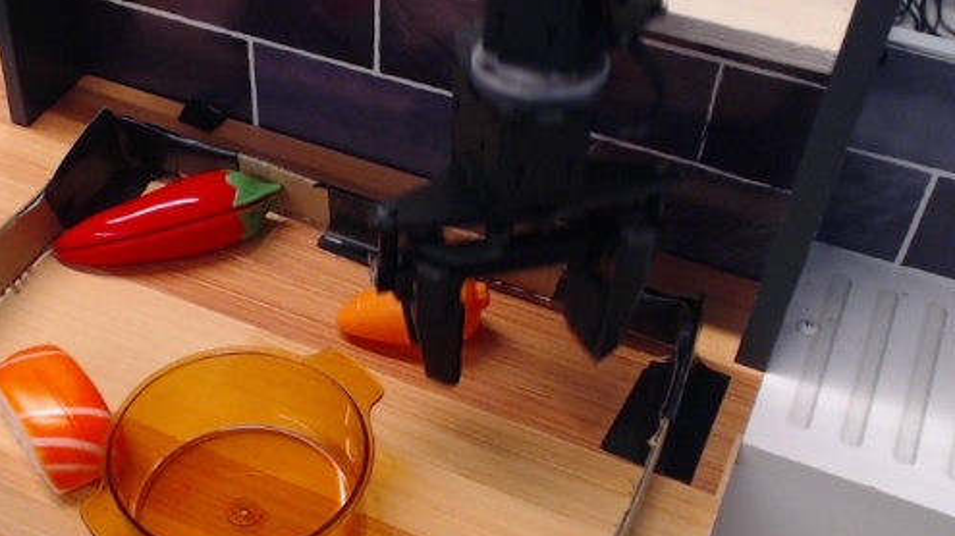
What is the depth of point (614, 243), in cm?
38.0
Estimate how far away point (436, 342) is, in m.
0.38
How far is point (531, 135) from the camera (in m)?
0.35
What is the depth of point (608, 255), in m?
0.38
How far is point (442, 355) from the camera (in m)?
0.39
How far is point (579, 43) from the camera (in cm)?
32.9
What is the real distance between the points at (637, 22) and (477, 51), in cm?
4.7
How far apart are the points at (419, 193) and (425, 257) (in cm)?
2.1
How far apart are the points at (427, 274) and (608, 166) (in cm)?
7.4
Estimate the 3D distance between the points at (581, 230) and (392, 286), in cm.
6.7
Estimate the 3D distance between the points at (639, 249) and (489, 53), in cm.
8.6
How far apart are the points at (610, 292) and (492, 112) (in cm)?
7.7
